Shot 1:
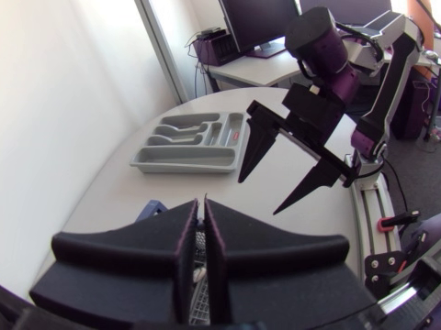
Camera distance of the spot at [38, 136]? 50.6 cm
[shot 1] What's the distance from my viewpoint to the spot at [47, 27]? 44.7 cm
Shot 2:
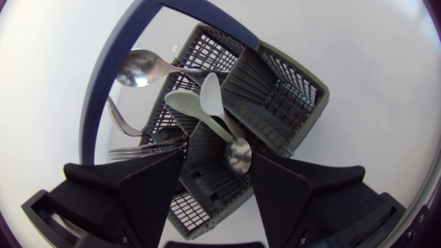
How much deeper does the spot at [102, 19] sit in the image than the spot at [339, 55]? 26.3 cm
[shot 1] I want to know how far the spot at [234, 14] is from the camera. 98.0 cm
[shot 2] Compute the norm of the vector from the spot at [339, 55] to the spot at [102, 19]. 90.9 cm
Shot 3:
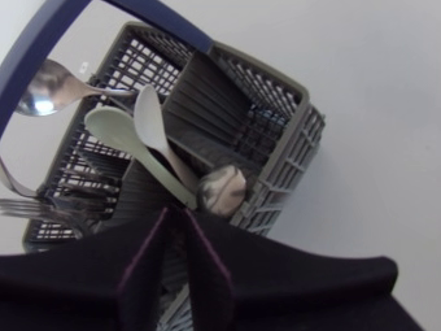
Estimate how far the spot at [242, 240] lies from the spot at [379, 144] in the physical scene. 20.3 cm
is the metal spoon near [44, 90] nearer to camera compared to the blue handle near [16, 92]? no
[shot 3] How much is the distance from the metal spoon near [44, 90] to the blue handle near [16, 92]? 9.8 cm
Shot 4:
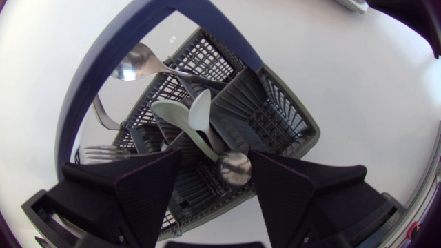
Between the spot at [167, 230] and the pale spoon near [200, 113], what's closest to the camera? the pale spoon near [200, 113]
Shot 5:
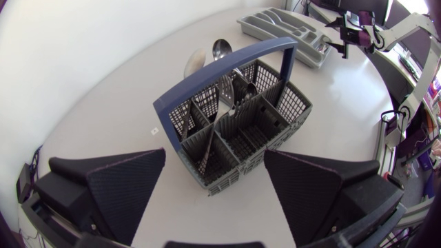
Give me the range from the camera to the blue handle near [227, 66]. 14.8 cm
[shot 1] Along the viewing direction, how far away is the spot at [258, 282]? 4.1 cm
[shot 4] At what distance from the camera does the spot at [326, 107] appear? 17.6 cm
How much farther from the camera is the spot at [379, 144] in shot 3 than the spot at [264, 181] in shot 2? 14.6 cm
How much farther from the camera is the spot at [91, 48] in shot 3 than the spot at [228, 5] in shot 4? 10.9 cm
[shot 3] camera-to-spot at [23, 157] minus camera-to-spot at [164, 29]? 29.7 cm
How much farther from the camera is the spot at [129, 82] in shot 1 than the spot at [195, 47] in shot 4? 79.5 cm
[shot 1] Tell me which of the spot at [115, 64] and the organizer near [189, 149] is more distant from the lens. the spot at [115, 64]
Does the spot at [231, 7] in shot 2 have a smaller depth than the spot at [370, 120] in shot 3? no
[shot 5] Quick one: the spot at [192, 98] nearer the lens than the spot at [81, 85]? yes
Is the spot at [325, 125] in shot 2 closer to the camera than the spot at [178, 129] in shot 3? no
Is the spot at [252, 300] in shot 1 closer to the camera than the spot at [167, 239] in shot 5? yes
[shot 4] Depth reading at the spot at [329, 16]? 17.9 cm
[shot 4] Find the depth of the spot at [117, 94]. 42.7 cm
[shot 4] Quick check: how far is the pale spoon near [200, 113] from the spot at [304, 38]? 21.5 cm
